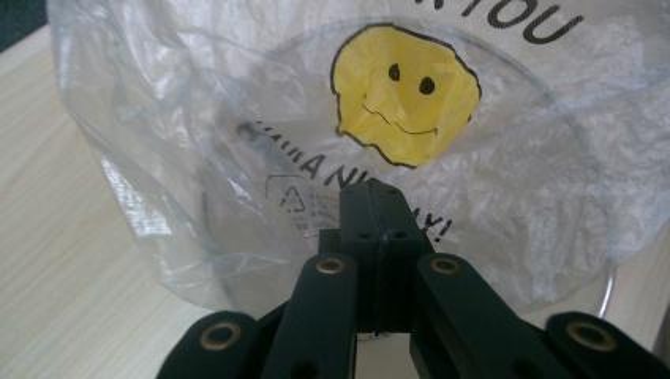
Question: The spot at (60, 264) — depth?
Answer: Approx. 259 mm.

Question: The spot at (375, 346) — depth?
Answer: Approx. 259 mm.

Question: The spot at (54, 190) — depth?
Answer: Approx. 277 mm.

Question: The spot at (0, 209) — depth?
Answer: Approx. 269 mm.

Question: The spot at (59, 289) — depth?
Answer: Approx. 252 mm.

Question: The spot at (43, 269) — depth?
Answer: Approx. 256 mm.

